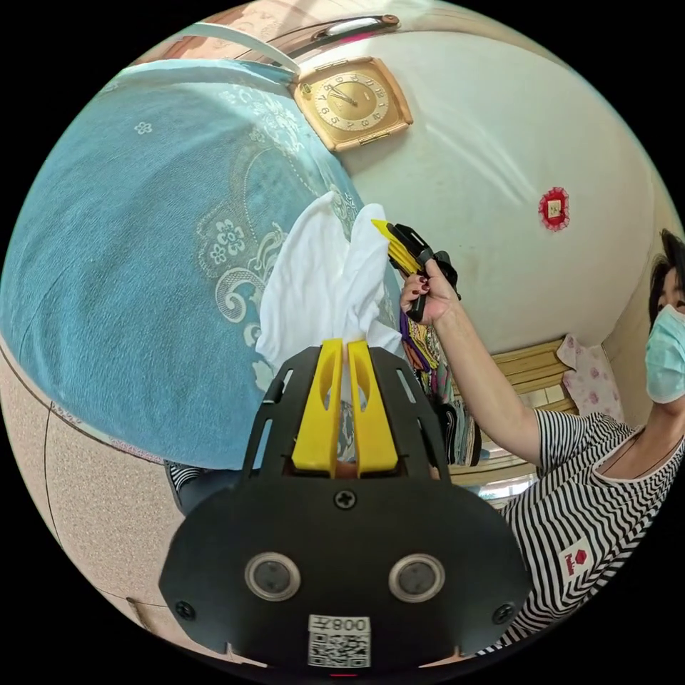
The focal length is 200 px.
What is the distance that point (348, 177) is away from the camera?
0.603 m

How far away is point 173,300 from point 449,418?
1.177 m

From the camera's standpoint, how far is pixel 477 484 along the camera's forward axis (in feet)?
3.842

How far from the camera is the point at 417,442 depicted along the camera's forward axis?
0.217 feet

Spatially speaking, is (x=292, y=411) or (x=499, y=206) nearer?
(x=292, y=411)

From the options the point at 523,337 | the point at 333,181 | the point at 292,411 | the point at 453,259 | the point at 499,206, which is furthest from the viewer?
the point at 523,337

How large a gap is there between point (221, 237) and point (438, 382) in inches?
57.08

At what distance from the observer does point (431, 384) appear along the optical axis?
112.3 centimetres

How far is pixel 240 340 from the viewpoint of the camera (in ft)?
0.501

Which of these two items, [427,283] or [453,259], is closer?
[427,283]

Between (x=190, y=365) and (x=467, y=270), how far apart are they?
1.236 meters

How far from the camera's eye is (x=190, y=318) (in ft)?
0.369

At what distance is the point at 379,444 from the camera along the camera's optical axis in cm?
6.7

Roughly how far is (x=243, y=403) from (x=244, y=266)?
125 millimetres

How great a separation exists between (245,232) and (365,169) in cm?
75.1

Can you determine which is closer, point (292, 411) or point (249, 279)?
point (292, 411)

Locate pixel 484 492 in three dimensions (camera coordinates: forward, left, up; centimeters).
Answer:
(111.0, -112.3, -116.5)

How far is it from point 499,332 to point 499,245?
84.6cm

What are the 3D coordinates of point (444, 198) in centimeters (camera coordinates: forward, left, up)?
(65.3, -42.8, 64.1)

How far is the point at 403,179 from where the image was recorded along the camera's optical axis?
0.619 metres

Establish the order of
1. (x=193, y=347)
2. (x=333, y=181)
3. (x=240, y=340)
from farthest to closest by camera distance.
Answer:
(x=333, y=181), (x=240, y=340), (x=193, y=347)

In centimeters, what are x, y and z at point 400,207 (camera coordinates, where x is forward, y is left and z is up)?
(72.9, -24.2, 60.6)

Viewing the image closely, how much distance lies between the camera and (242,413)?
138 mm
